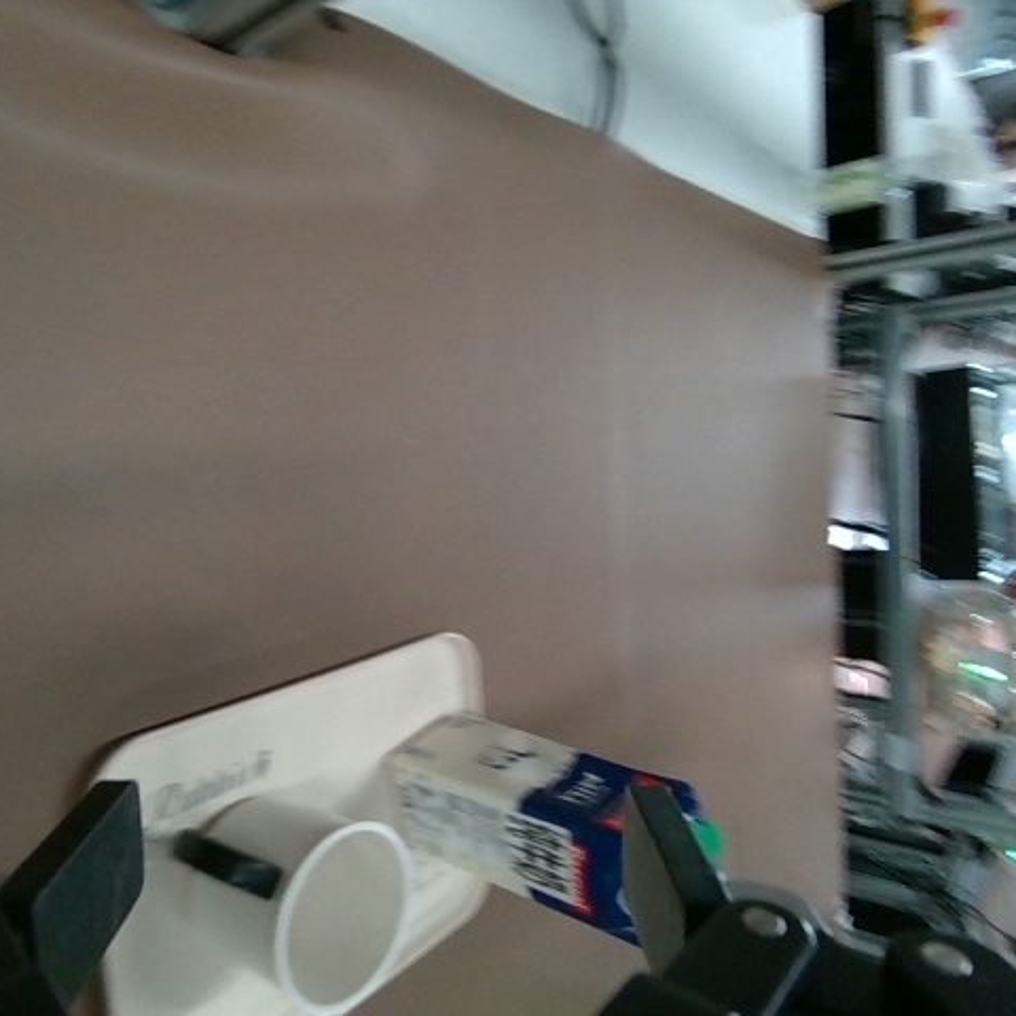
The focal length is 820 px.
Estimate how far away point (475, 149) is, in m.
0.65
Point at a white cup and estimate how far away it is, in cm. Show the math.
Location: (327, 932)
Endpoints: (200, 880), (403, 933)
Apparent size = sqrt((403 - 200)**2 + (933 - 880)**2) = 210 px
True size ~ 11.4 cm
Distance from the camera = focal length * true size / apparent size = 820 * 11.4 / 210 = 44.5 cm
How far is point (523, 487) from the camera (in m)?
0.70
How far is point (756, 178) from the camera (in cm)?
112.6
